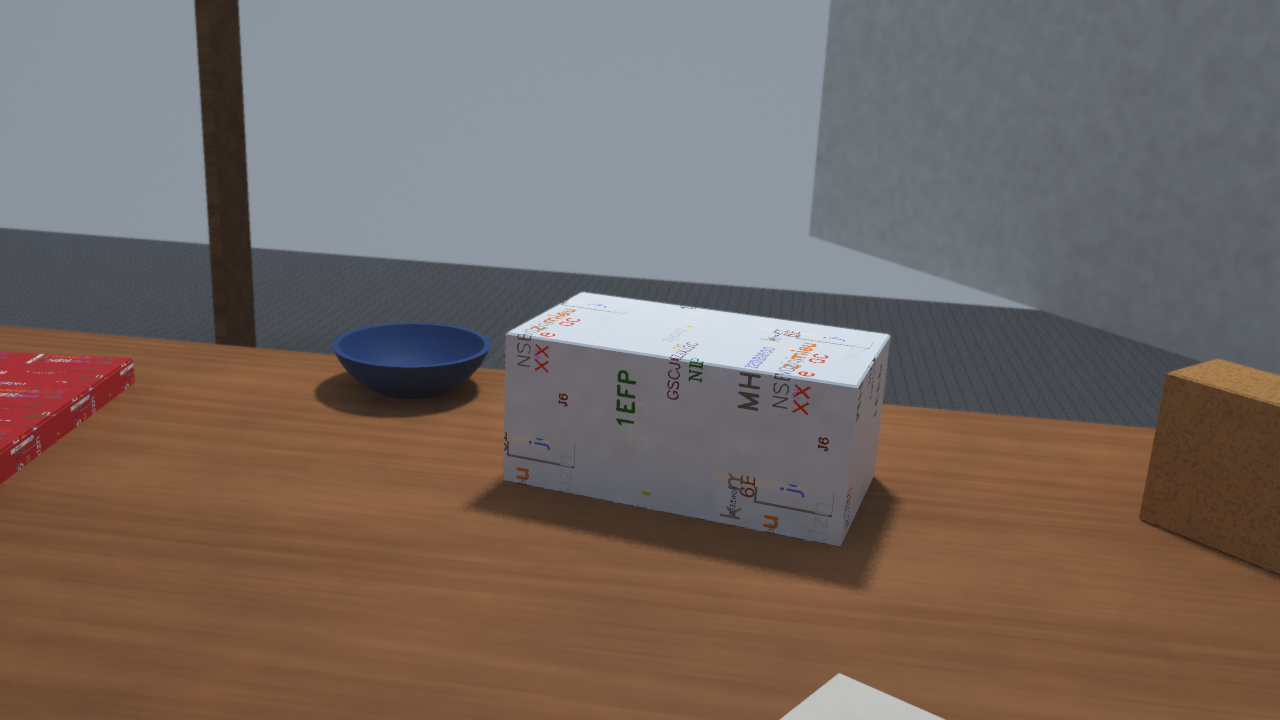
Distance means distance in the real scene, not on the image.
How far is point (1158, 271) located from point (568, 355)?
163.11 inches

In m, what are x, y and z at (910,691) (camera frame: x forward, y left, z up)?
(0.346, -0.080, -0.098)

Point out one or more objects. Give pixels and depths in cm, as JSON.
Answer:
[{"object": "bowl", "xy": [411, 351], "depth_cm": 60.9}]

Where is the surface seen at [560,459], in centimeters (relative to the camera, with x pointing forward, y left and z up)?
(46.7, 3.2, -4.0)

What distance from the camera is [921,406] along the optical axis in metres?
3.439

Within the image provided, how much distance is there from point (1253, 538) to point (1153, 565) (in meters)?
0.039

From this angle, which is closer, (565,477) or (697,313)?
(565,477)

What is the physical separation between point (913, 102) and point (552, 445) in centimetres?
495.9

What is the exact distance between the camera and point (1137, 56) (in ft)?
13.544

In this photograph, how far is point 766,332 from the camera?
47.8cm

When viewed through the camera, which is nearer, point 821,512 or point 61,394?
point 821,512

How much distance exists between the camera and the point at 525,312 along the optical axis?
166.43 inches

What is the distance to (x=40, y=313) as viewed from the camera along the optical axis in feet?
12.867

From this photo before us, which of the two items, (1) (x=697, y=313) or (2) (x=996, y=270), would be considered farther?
(2) (x=996, y=270)

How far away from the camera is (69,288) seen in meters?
4.243

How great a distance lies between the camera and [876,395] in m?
0.470

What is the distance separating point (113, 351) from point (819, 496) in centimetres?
39.3

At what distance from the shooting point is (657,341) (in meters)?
0.458
